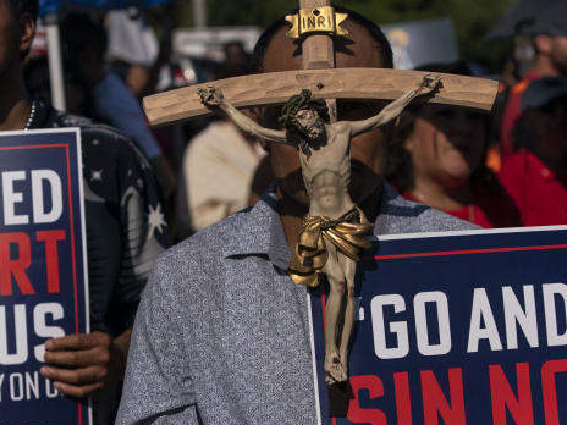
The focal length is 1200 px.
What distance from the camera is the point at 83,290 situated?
8.30 feet

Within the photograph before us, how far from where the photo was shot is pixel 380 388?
179 cm

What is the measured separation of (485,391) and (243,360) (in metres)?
0.38

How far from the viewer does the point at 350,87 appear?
69.2 inches

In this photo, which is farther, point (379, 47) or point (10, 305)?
point (10, 305)

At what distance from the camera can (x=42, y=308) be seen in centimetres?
252

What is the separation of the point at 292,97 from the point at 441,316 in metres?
0.41

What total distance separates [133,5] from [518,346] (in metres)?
5.05

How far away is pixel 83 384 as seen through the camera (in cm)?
251

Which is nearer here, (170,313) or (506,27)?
(170,313)

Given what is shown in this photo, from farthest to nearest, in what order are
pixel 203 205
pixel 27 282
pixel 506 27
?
pixel 506 27
pixel 203 205
pixel 27 282

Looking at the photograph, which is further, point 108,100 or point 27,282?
point 108,100

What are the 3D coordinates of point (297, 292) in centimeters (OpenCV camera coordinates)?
(2, 13, 189)

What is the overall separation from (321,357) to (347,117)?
0.37 m

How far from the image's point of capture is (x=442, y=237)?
1.84 metres

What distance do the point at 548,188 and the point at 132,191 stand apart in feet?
9.09

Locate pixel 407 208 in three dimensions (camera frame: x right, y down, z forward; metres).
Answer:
(0.21, -0.01, 1.99)

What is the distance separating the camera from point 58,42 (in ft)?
19.0

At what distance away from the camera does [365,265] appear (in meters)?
1.81

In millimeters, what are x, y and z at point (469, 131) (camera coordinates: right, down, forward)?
(654, -285, 4237)

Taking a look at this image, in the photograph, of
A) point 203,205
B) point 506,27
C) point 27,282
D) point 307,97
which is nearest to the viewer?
point 307,97

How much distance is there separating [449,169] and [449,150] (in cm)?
7

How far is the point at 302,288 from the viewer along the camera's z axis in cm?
188
